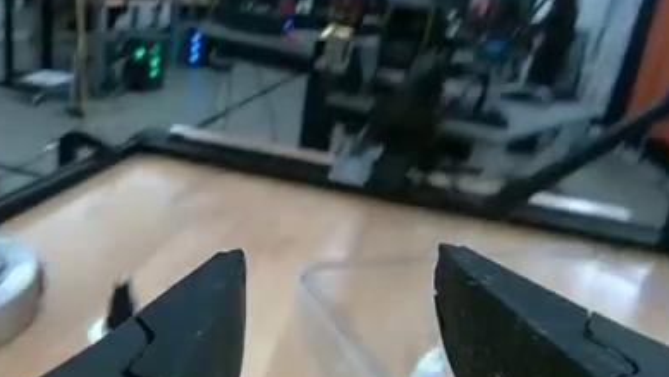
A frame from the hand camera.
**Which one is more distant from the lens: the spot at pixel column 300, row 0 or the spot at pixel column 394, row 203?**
The spot at pixel column 300, row 0 lies farther out.

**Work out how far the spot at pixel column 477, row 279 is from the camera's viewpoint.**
The depth is 3.5 in.

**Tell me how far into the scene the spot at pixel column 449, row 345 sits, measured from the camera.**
Roughly 3.9 in.

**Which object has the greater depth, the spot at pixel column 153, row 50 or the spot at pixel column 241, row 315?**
I think the spot at pixel column 153, row 50.

